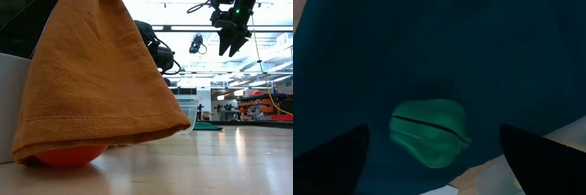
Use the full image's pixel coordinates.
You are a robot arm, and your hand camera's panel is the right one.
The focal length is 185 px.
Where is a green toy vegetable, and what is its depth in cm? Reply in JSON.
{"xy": [428, 134], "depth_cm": 11.7}
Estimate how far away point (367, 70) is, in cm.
12.8
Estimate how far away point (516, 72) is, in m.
0.138
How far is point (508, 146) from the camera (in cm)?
9.7
